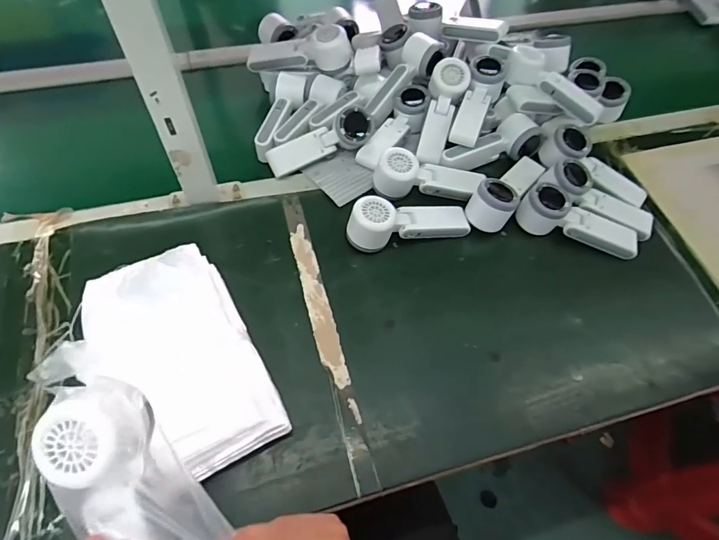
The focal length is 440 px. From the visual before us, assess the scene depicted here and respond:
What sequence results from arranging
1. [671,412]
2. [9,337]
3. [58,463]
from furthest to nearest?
[671,412] → [9,337] → [58,463]

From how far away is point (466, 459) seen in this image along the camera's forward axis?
1.532ft

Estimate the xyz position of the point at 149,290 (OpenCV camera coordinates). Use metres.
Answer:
(-0.238, 0.023, 0.498)

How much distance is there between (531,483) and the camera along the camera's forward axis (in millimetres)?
1182

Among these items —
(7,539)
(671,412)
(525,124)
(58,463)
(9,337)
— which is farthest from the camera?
(671,412)

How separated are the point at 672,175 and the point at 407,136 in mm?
521

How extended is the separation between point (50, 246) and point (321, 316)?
0.353 m

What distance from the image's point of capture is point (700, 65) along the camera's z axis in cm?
110.7

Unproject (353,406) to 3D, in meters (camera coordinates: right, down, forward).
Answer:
(-0.007, 0.151, 0.483)

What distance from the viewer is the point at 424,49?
2.242 feet

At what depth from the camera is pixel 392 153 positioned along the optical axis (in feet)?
1.983

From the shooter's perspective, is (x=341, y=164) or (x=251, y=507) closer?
(x=251, y=507)

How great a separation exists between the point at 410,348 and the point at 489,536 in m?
0.860

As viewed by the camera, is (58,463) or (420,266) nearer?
(58,463)

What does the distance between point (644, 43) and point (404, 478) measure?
3.859 ft

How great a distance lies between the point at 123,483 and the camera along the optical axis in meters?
0.292

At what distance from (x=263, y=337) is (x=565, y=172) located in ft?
1.524

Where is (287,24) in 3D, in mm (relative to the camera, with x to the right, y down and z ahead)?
(-126, -432, 777)

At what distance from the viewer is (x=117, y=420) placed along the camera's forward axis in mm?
288

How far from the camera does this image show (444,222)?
1.951 feet

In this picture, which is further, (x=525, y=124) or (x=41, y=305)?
(x=525, y=124)

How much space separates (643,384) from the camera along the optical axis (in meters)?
0.510

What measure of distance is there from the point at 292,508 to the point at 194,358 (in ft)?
0.599
